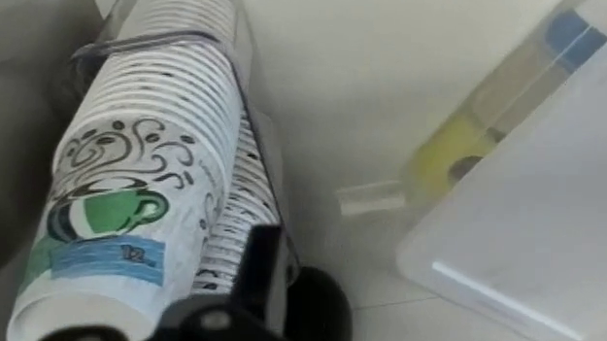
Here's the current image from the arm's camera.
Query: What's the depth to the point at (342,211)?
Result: ~63.0 centimeters
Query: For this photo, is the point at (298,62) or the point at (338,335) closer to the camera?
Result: the point at (298,62)
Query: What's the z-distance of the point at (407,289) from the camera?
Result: ~69.8 centimeters
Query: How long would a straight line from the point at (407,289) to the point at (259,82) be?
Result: ~27.5 centimeters
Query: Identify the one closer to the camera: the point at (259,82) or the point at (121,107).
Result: the point at (121,107)
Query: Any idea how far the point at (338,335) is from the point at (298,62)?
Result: ~24.9 centimeters
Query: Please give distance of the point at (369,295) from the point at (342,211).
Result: ~11.9 centimeters
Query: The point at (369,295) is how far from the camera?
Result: ~70.4 centimeters
